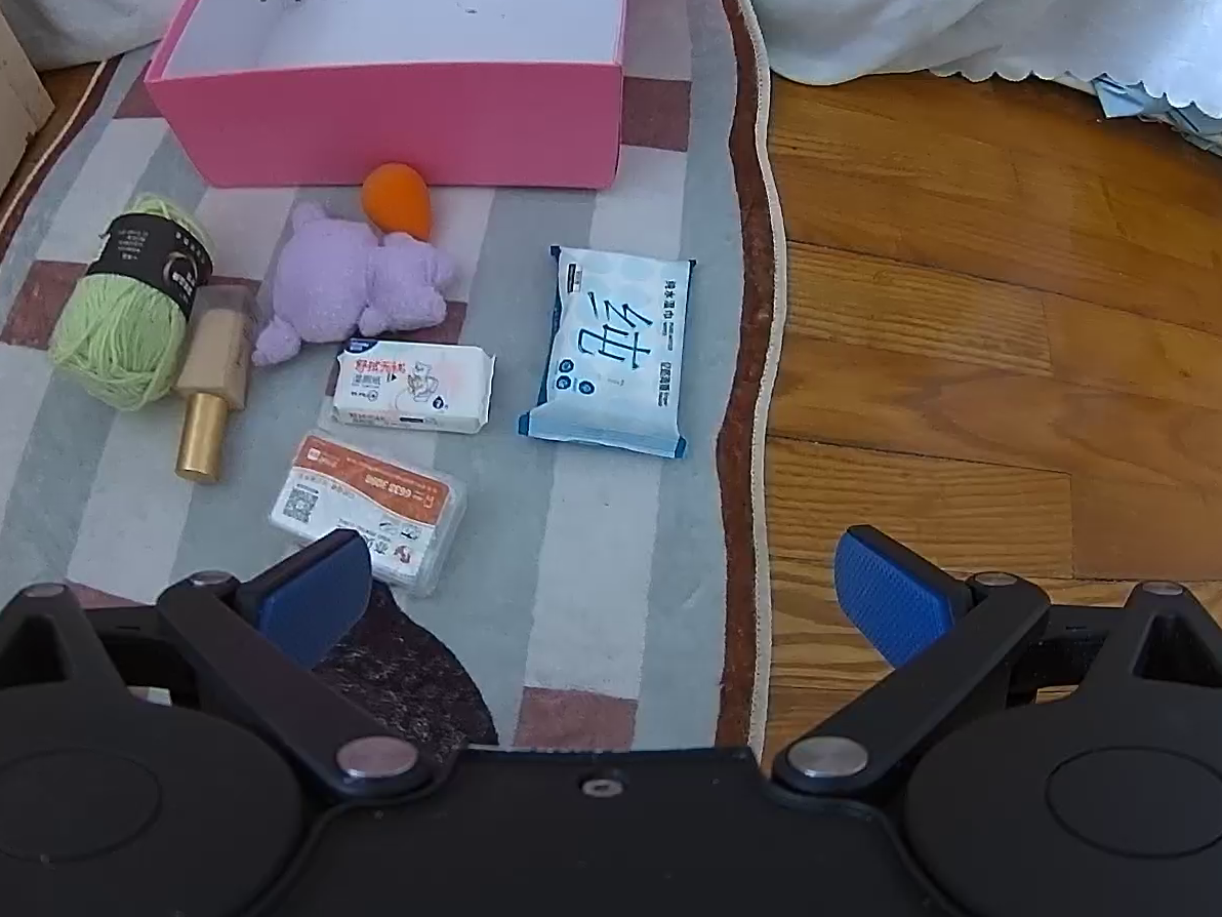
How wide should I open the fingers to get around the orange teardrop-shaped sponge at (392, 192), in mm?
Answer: 38 mm
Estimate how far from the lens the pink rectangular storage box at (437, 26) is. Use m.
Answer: 0.488 m
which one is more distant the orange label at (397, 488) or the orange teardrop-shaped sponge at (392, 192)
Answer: The orange teardrop-shaped sponge
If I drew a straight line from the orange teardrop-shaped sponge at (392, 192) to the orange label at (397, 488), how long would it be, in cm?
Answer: 16.0 cm
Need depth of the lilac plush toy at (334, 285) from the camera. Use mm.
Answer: 378 mm
